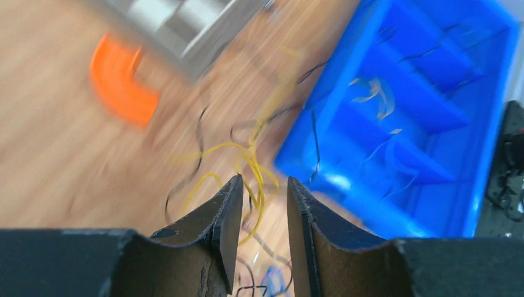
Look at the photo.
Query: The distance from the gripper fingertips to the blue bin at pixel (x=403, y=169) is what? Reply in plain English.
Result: Around 242 millimeters, I'd say.
